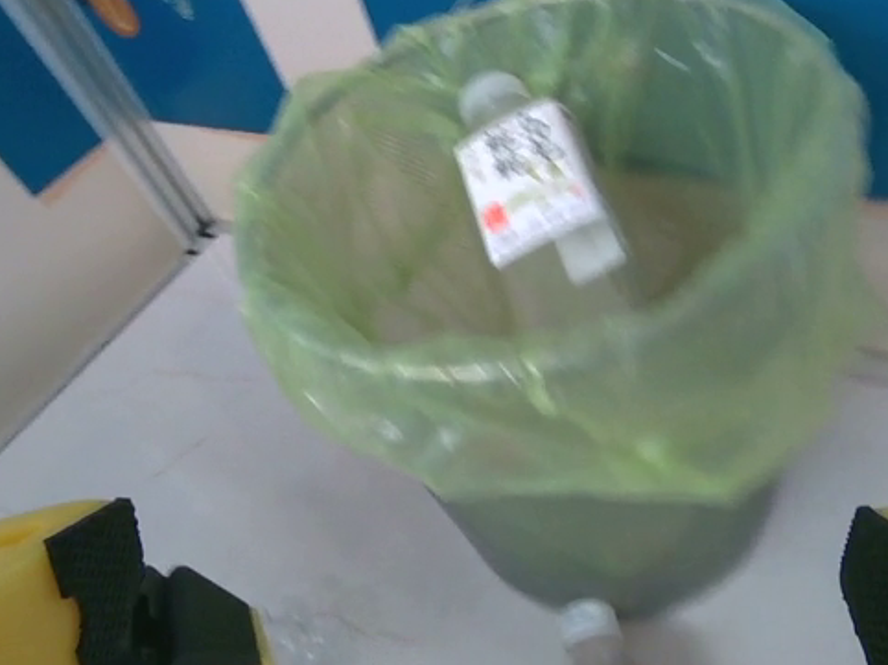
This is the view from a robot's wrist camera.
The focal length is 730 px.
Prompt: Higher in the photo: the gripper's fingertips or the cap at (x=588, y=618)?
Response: the gripper's fingertips

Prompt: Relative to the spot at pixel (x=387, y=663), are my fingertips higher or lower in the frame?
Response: higher

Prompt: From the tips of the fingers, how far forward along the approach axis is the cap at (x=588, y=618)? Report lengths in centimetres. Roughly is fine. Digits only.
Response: 20

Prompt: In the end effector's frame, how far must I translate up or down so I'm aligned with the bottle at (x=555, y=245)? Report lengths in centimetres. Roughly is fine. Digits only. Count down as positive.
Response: 7

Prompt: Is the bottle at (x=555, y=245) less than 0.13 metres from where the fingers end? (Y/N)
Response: N

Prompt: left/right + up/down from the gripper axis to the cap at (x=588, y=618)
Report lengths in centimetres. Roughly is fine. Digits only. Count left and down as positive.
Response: (-5, 26)

